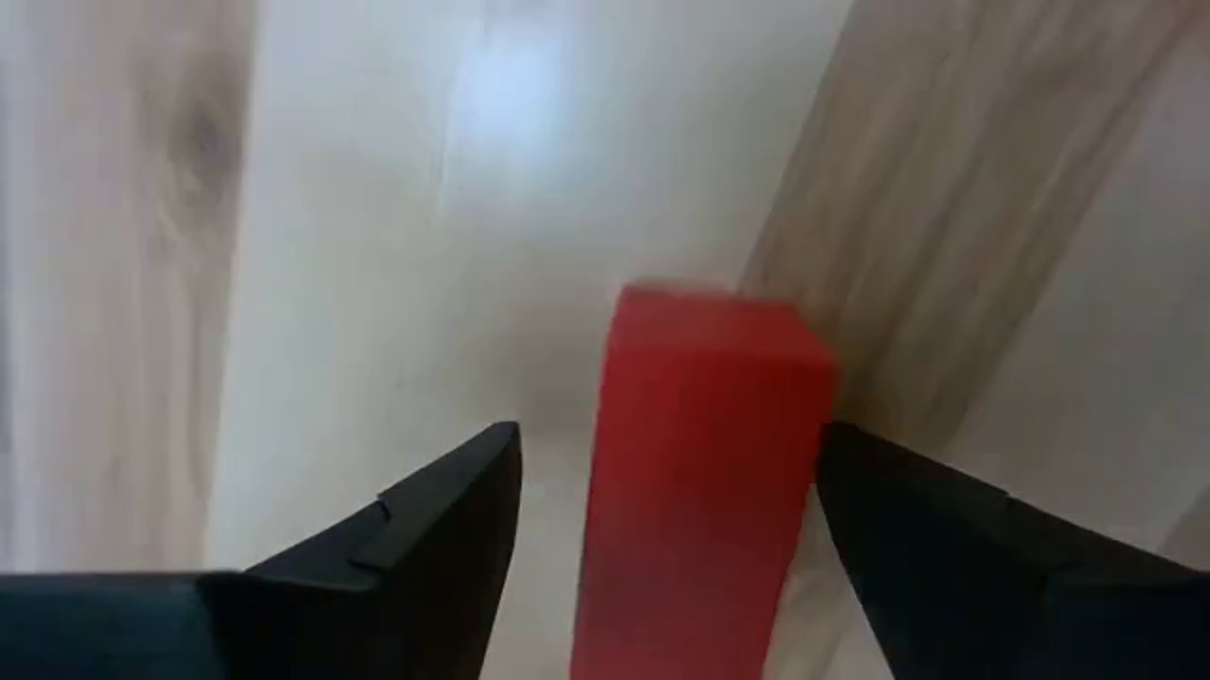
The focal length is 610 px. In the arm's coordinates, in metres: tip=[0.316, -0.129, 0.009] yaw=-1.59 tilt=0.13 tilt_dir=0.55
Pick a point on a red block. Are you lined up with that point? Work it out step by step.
Red block: pixel (700, 475)
Going straight down, the gripper lands at: (666, 453)
Error right in the picture ~ 0.005 m
Error up in the picture ~ 0.005 m (measured parallel to the ground, though from here the point appears below the landing spot)
Picture right, in the arm's axes = (cos(yaw), sin(yaw)) = (cos(-1.59), sin(-1.59)) = (-0.019, -1.000)
Picture up, in the arm's axes = (-sin(yaw), cos(yaw)) = (1.000, -0.019)
Move = error right * picture right + error up * picture up = 0.005 * (-0.019, -1.000) + 0.005 * (1.000, -0.019) = (0.005, -0.005) m
Target = tip + move = (0.316, -0.129) + (0.005, -0.005) = (0.321, -0.134) m
Distance to move = sqrt(0.005**2 + (-0.005)**2) = 0.007 m
Lined up (within 0.02 m)? 0.007 < 0.02, so yes
